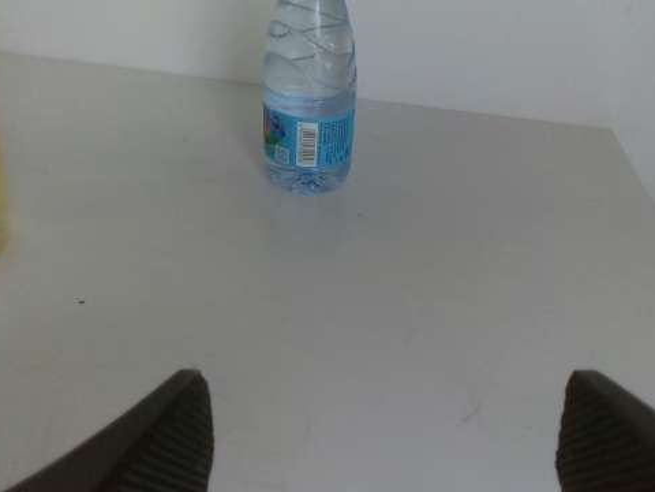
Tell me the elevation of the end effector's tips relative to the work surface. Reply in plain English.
To bring its tips level with the work surface, the hand must descend 132 mm.
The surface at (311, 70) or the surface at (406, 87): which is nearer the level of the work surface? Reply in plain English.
Of the surface at (311, 70) and the surface at (406, 87), the surface at (406, 87) is lower.
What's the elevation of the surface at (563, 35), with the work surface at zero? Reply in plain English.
The surface at (563, 35) is 86 mm above the work surface.
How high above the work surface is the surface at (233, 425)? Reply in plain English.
The surface at (233, 425) is 0 mm above the work surface.
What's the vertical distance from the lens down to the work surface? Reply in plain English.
The lens's height over the work surface is 225 mm.
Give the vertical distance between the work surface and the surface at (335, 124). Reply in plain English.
The surface at (335, 124) is 60 mm above the work surface.
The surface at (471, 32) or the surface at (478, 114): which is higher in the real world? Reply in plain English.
The one that's higher is the surface at (471, 32).
